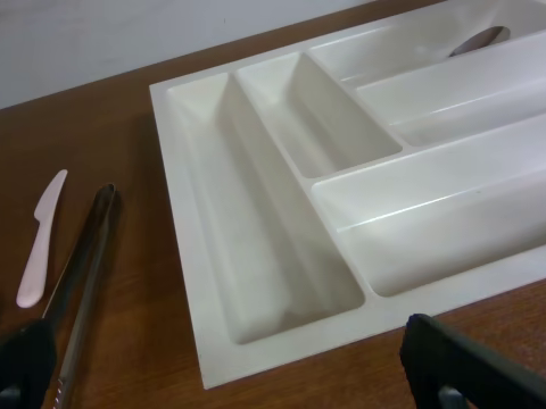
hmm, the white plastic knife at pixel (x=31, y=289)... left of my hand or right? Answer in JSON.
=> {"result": "left"}
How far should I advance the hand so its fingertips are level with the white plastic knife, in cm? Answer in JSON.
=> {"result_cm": 16.2}
